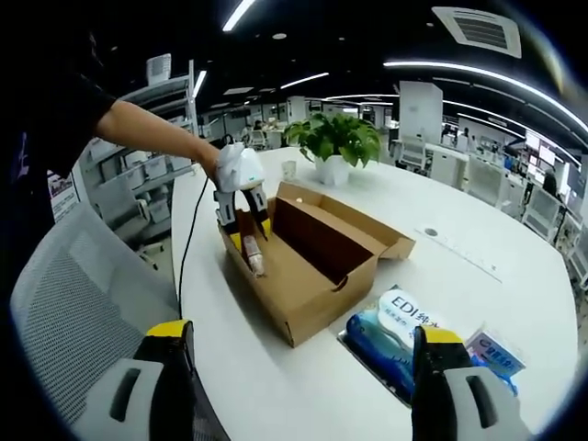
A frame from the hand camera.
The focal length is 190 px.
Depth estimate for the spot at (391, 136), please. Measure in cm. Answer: 457.5 cm
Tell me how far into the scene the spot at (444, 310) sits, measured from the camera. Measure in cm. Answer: 25.6 cm
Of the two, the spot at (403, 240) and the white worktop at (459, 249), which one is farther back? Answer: the white worktop at (459, 249)
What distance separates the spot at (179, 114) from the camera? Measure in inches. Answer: 106.2 in
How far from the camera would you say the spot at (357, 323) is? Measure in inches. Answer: 8.6 in
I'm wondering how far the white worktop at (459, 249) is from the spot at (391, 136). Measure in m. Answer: 5.480 m
